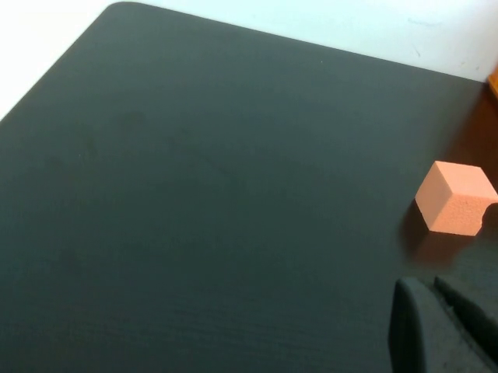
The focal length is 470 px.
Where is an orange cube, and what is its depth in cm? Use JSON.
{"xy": [455, 197], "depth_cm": 31.9}
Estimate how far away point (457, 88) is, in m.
0.545
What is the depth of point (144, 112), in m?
0.381
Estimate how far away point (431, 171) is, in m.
0.345
